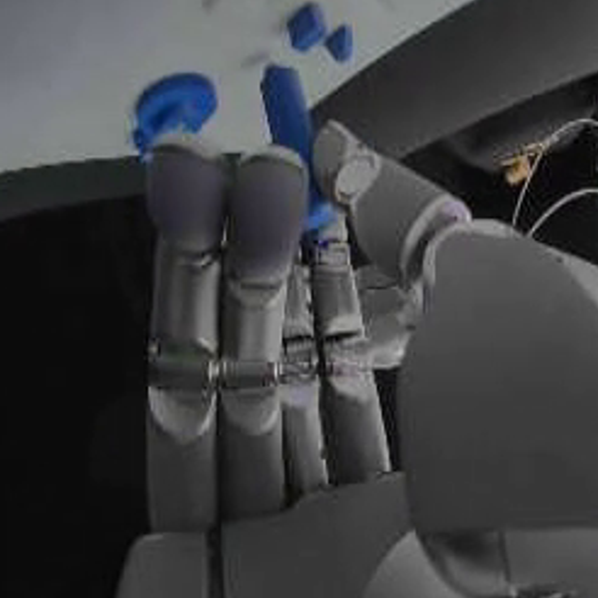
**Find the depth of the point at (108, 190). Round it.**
33 cm.

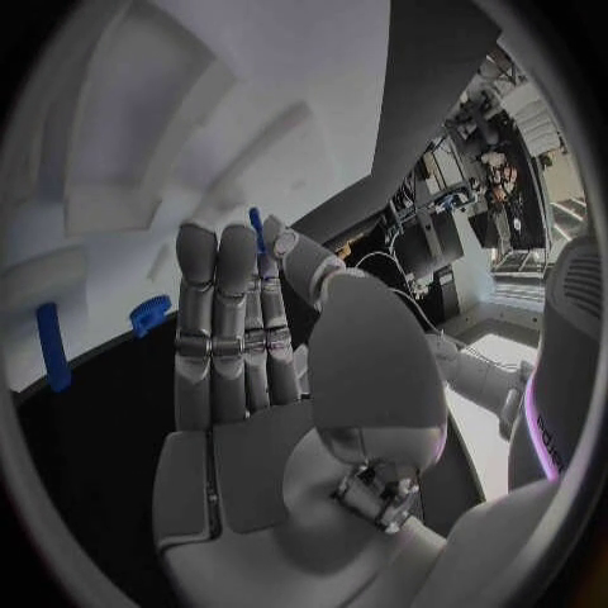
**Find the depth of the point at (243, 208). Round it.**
13 cm.

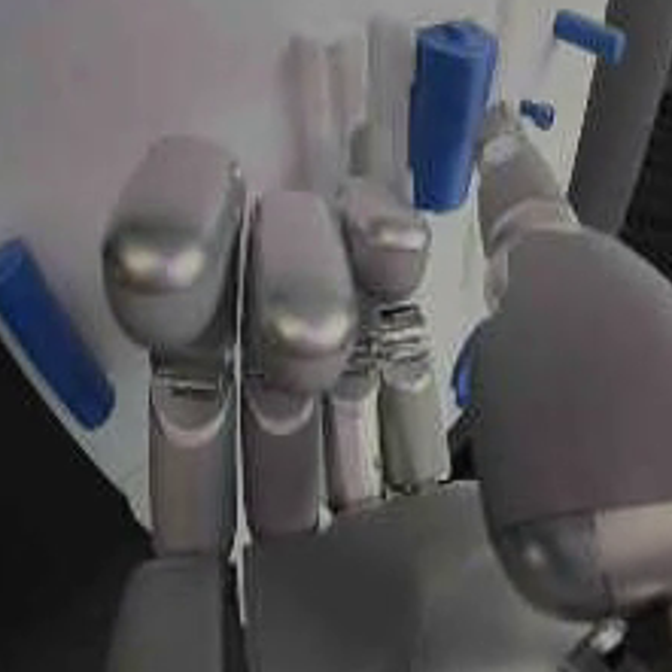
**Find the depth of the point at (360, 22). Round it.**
12 cm.

